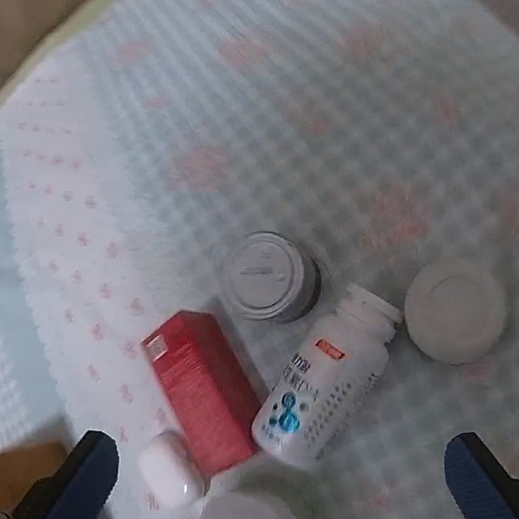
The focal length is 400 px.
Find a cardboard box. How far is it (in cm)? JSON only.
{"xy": [19, 472], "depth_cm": 26.3}
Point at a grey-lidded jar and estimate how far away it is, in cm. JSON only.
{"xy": [268, 277], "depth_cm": 22.5}
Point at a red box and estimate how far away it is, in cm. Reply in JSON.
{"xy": [206, 391], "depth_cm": 23.2}
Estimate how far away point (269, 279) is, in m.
0.225
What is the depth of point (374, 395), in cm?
23.2
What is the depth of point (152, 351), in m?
0.248
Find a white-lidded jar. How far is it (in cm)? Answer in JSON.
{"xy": [455, 310], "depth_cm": 19.0}
